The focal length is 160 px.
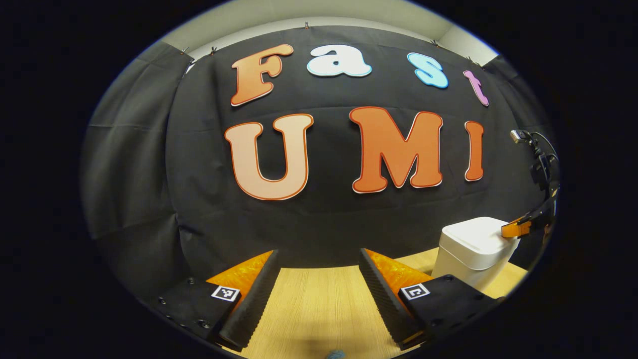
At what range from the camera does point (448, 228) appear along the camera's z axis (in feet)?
1.044

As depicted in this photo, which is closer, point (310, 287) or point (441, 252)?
point (441, 252)

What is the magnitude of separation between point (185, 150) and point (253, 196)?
380 mm

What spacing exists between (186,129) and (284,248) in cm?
73.3

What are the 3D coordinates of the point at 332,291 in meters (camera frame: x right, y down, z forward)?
(0.050, 0.485, 0.471)

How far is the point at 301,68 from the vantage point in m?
0.527

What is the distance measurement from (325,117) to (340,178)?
0.261 metres

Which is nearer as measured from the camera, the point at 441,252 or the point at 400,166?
the point at 441,252

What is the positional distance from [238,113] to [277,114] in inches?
7.26

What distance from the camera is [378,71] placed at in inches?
19.99

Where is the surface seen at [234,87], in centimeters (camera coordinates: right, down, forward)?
(-38.7, -48.4, 55.0)

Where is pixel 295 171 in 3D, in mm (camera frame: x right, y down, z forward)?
(-85, -35, 584)

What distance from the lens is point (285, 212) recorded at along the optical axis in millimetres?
609

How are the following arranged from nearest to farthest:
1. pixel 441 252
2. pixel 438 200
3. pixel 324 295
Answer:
pixel 441 252
pixel 324 295
pixel 438 200

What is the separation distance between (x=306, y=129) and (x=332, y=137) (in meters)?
0.099

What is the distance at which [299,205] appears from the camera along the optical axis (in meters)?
0.604

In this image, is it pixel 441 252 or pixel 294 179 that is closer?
pixel 441 252

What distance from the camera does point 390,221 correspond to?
0.596 metres

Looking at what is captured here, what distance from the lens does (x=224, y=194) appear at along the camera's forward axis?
60.2 cm

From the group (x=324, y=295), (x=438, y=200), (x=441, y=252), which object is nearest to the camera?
(x=441, y=252)

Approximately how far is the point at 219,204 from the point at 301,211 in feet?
1.190

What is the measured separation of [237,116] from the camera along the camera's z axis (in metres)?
0.566

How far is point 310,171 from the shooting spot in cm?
58.5
